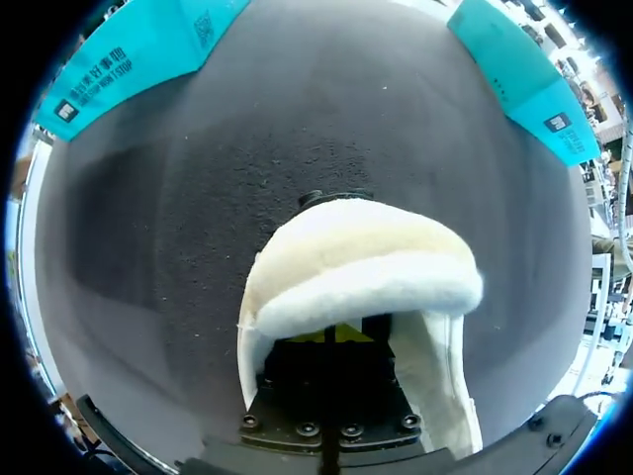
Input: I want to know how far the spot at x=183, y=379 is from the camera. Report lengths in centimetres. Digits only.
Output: 11.8
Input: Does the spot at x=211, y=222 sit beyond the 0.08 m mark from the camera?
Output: Yes.
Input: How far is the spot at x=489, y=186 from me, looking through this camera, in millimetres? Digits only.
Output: 165
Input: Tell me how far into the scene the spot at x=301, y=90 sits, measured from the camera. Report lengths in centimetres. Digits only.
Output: 14.5
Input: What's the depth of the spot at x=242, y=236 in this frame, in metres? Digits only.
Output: 0.134
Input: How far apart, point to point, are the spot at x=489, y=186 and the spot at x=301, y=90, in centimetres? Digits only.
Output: 20.6
